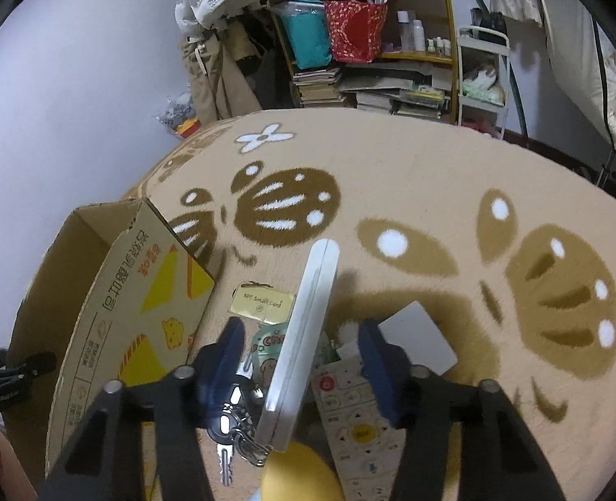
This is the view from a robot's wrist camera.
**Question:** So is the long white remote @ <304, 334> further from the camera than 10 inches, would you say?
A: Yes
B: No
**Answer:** B: No

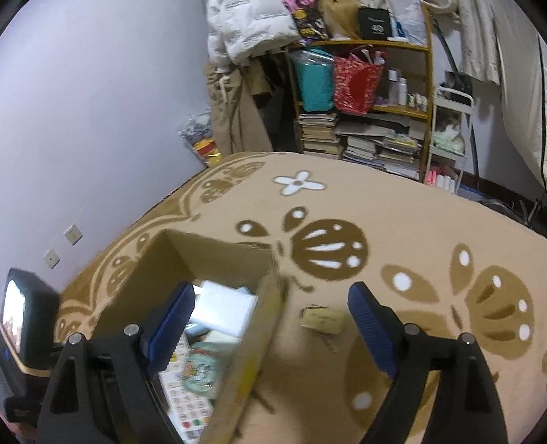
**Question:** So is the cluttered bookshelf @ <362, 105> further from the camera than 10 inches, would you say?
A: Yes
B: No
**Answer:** A: Yes

